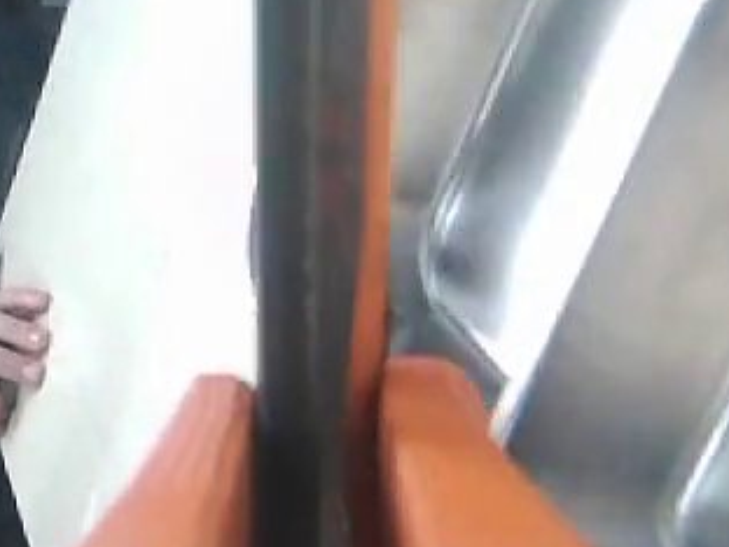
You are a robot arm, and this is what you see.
(1) Any idea how far pixel (286, 440) is from pixel (78, 312)?
1: 33.0 cm 2: 58.0 cm 3: 101.8 cm 4: 18.8 cm
Solution: 2
(2) Any idea how far pixel (655, 478) is from pixel (283, 337)?
1: 18.9 cm 2: 2.7 cm 3: 5.1 cm 4: 9.8 cm
Solution: 1
(3) Any idea how far pixel (435, 220) is from pixel (611, 543)?
1: 27.1 cm 2: 12.7 cm
Solution: 2
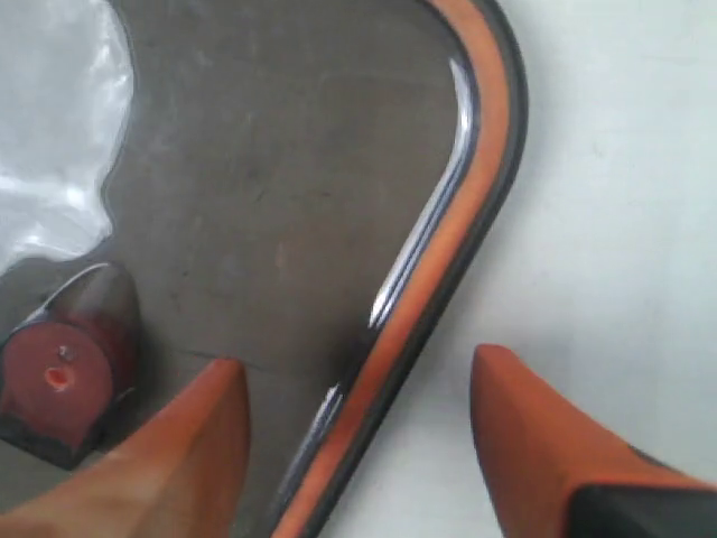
(4) Any idea how far pixel (175, 123) is from pixel (634, 117)?
1: 5.6 cm 2: 11.2 cm
Solution: 2
(5) Any idea how far pixel (481, 52) is from pixel (213, 276)?
1: 3.9 cm 2: 8.6 cm
Solution: 2
(6) Any idea how far pixel (638, 152) is from pixel (621, 296)?
1: 5.8 cm 2: 1.4 cm 3: 3.6 cm 4: 2.3 cm
Solution: 3
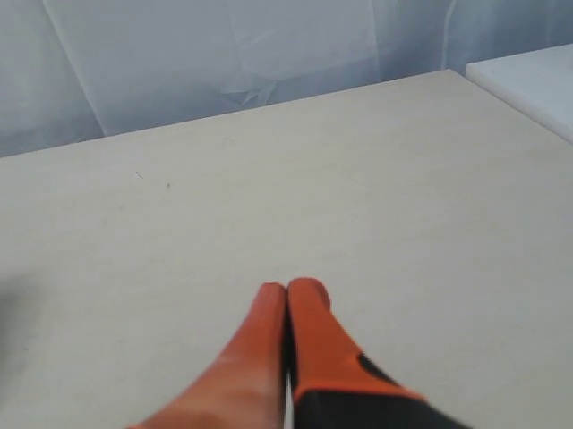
(7) Any idea how far pixel (525, 264) is from pixel (237, 55)?
1: 20.6 cm 2: 32.8 cm 3: 12.9 cm 4: 52.1 cm
Solution: 4
(8) Any idea how far pixel (357, 158) is from pixel (479, 241)?
1: 29.0 cm 2: 18.3 cm
Solution: 2
(9) Any idea how far pixel (396, 229) is from pixel (463, 349)?
1: 25.1 cm 2: 13.4 cm
Solution: 2
